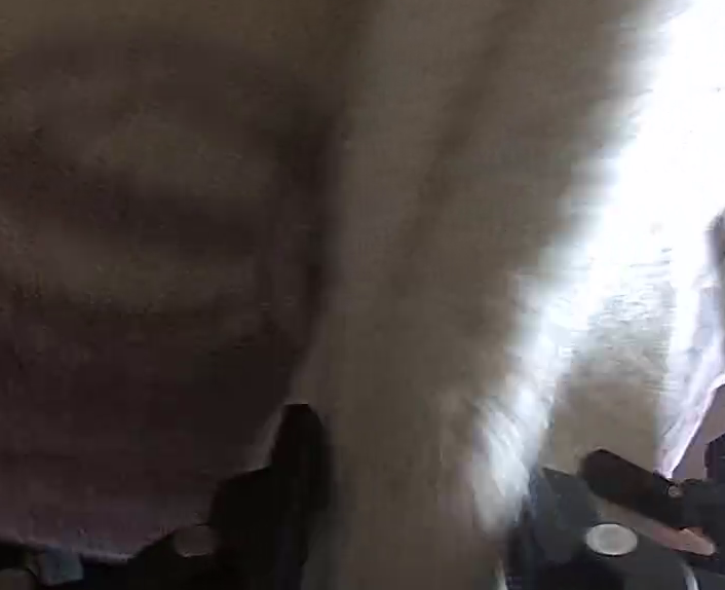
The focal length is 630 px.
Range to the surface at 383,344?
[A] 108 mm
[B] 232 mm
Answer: [A]
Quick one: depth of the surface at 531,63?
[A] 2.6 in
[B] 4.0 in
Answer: [B]
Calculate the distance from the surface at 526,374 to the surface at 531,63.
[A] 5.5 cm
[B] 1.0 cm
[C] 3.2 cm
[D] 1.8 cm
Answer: [A]
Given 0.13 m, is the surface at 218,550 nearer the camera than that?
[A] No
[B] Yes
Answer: [B]
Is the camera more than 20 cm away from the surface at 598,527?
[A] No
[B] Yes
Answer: [A]
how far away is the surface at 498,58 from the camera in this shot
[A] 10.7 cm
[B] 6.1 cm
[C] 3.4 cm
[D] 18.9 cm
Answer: [A]
